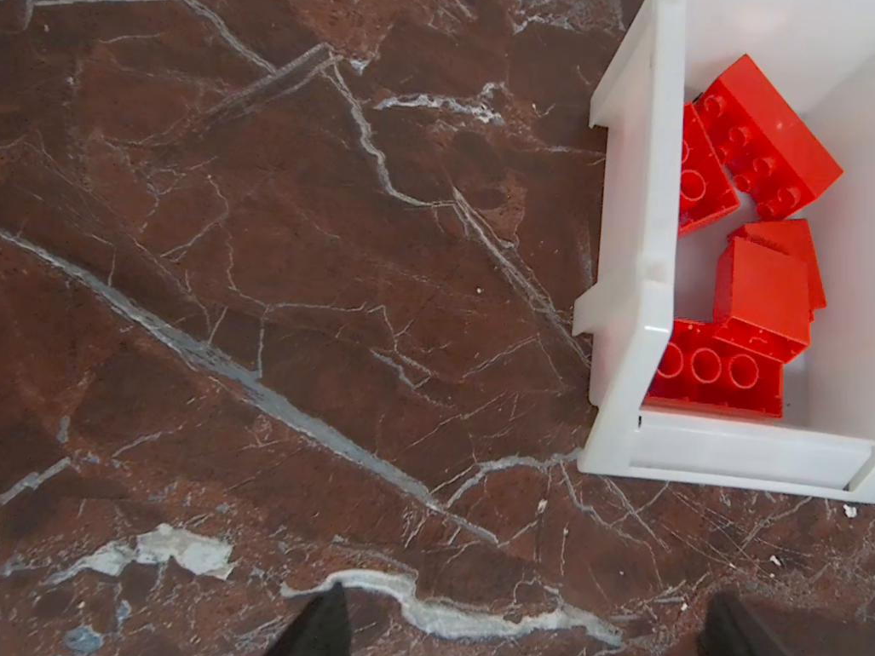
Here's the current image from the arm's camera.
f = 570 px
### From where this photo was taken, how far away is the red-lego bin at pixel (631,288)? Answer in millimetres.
171 millimeters.

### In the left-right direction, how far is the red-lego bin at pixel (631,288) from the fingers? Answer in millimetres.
32 millimeters to the right.

